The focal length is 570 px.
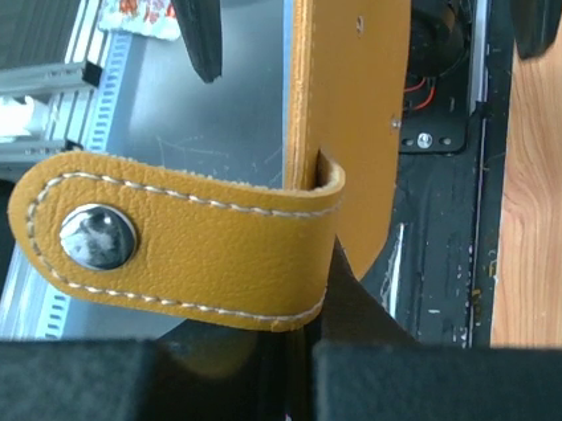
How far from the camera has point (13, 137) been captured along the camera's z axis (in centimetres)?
82.9

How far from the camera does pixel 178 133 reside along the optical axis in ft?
2.225

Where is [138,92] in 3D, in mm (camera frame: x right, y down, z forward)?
(-179, -151, 731)

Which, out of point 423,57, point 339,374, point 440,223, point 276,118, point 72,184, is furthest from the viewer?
point 276,118

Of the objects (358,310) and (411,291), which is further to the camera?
(411,291)

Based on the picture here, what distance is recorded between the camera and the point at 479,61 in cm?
50.1

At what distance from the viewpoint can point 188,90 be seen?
686mm

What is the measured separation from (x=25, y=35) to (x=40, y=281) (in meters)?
2.052

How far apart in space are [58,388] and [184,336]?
0.048 m

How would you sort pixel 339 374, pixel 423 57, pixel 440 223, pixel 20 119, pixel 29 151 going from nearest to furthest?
pixel 339 374, pixel 423 57, pixel 440 223, pixel 29 151, pixel 20 119

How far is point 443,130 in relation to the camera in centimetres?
49.7

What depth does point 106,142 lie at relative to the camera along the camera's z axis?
0.736 meters

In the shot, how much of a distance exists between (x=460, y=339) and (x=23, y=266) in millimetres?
558

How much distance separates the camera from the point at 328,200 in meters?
0.079

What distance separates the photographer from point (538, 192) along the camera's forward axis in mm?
449

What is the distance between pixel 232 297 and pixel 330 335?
0.015 m

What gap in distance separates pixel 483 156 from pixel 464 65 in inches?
3.44

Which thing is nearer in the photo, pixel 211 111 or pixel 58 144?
pixel 211 111

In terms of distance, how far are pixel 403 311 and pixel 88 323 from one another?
1.245 feet

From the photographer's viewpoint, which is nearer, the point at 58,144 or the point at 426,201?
the point at 426,201

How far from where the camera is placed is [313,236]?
0.079 meters

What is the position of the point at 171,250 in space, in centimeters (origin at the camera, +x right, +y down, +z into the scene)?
(-1.4, 0.5, 7.7)

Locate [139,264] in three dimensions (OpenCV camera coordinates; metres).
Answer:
(-0.018, 0.007, 0.077)
